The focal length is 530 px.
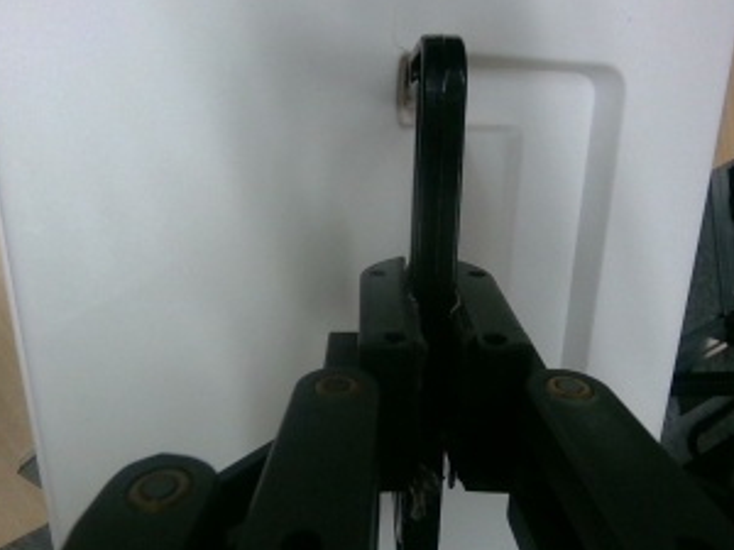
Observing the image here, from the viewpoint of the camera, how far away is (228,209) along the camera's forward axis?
18.7 cm

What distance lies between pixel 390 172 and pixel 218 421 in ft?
0.381

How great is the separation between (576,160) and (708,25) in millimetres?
68

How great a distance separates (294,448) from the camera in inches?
2.44

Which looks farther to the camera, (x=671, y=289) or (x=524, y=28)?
(x=671, y=289)

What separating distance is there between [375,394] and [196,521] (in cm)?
2.7

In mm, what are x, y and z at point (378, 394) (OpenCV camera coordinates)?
(2, 16, 72)

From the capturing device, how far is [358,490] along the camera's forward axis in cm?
5.5

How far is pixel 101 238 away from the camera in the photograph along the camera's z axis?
0.182 metres

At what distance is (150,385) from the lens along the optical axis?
0.199 meters

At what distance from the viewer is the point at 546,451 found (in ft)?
0.216

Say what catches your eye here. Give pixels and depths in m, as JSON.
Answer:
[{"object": "white lid", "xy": [221, 209], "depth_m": 0.186}]

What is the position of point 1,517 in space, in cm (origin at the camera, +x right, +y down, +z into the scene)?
(-17.7, 11.8, 25.5)

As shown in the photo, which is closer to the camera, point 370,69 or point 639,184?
point 370,69

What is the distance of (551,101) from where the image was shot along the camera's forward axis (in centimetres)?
19.7

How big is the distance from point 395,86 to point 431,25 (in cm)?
2.3

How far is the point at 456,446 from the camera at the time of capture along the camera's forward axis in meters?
0.083

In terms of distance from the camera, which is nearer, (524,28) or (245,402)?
(524,28)
